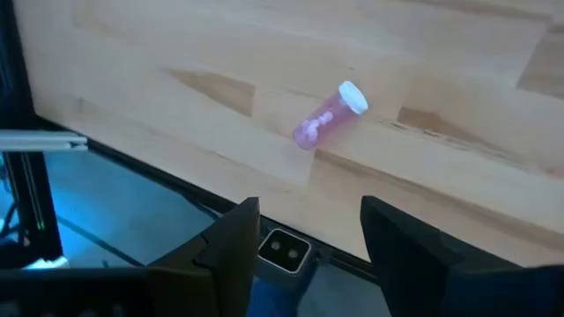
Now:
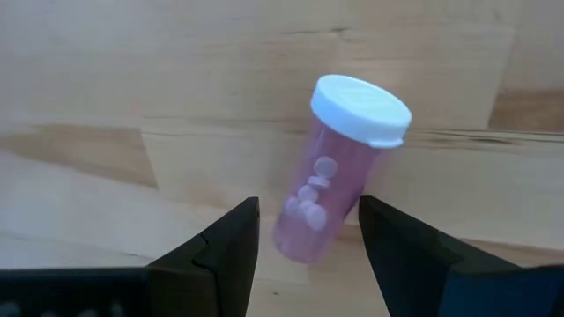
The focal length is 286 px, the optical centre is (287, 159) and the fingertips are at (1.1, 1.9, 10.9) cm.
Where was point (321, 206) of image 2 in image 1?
[317, 131]
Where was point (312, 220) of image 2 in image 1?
[311, 135]
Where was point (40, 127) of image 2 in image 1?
[208, 73]
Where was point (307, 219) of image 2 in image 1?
[309, 133]
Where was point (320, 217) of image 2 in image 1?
[314, 135]
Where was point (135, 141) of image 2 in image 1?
[250, 91]
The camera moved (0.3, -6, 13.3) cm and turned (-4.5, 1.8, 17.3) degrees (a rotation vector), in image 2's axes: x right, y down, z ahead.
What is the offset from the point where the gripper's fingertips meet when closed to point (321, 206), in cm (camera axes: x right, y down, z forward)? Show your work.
Match in image 1: (317, 131)
Lens distortion: small
With the camera's turn undone = (317, 131) rotated by (4.5, -1.8, -17.3) degrees = (295, 102)
Shift in y = 102 − 206 = -104 px
Pixels from centre = 102 − 159 = -57 px
Depth = (focal length × move down − pixels from centre × move ahead) ÷ shift = (286 × (-6) − (-57) × 13.3) ÷ (-104) = (-1716 − (-758.1)) ÷ (-104) = -957.9 ÷ (-104) = 9.2 cm
Right of the camera = (x − centre x) × depth ÷ focal length = (321 − 287) × 9.2 ÷ 286 = 1.1 cm
Down from the camera = (y − centre y) × depth ÷ focal length = (206 − 159) × 9.2 ÷ 286 = 1.5 cm
Offset = (right, down, depth) − fingertips = (1.1, 1.5, 9.2) − (1.1, 1.9, 10.9) = (0.0, -0.4, -1.7) cm
If I closed now, would that point be between the fingertips? yes
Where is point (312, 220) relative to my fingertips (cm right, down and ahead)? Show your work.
Match in image 1: (311, 135)
Lens distortion: small
With the camera's turn undone = (311, 135) rotated by (4.5, -1.8, -17.3) degrees = (291, 108)
Shift in y = 108 − 220 = -112 px
Pixels from centre = 108 − 159 = -51 px
Depth = (focal length × move down − pixels from centre × move ahead) ÷ shift = (286 × (-6) − (-51) × 13.3) ÷ (-112) = (-1716 − (-678.3)) ÷ (-112) = -1037.7 ÷ (-112) = 9.3 cm
Right of the camera = (x − centre x) × depth ÷ focal length = (312 − 287) × 9.3 ÷ 286 = 0.8 cm
Down from the camera = (y − centre y) × depth ÷ focal length = (220 − 159) × 9.3 ÷ 286 = 2.0 cm
Offset = (right, down, depth) − fingertips = (0.8, 2.0, 9.3) − (1.1, 1.9, 10.9) = (-0.3, 0.1, -1.6) cm
If I closed now, would that point be between the fingertips? yes
